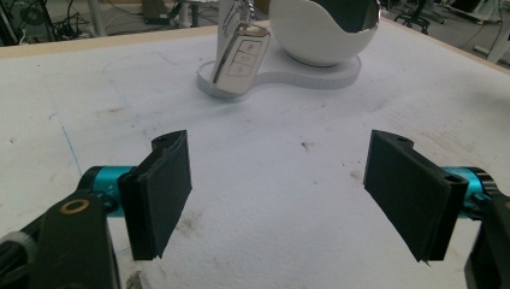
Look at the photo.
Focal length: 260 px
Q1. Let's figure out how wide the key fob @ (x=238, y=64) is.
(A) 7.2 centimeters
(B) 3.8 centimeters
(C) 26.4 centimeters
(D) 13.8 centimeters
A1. (B) 3.8 centimeters

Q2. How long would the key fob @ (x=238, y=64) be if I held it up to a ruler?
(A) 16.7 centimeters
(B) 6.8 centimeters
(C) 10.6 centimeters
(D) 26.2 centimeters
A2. (B) 6.8 centimeters

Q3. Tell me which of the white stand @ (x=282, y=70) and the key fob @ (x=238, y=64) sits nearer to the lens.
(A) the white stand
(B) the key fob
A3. (B) the key fob

